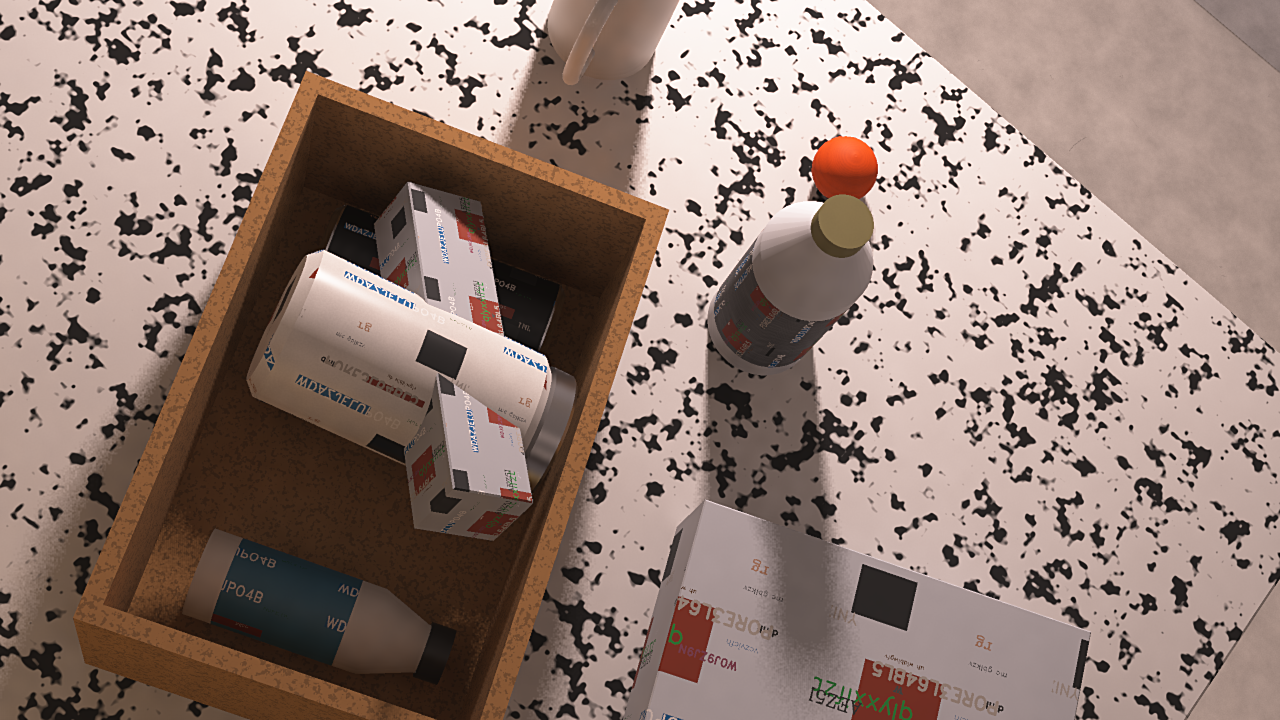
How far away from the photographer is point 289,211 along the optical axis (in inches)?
40.82

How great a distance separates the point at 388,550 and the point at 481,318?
152 mm

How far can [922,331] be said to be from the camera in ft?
3.71

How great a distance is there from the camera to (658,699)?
37.64 inches

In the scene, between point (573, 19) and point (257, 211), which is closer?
point (257, 211)

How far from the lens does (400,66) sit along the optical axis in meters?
1.11

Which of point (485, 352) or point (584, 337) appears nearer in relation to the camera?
point (485, 352)

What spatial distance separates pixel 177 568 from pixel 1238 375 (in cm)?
65.1

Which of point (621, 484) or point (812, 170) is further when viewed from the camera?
point (812, 170)

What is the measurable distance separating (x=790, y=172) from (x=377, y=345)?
0.35 m

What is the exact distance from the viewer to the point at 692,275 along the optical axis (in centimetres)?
110.7

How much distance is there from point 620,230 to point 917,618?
26.1cm

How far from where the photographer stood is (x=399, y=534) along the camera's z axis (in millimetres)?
1014

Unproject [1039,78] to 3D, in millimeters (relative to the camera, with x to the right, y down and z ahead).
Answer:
(469, -330, 2202)

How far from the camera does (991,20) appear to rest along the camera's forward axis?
2.21 meters

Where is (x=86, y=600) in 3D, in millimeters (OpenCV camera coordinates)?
(-251, 109, 852)

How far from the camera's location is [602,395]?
94.1cm
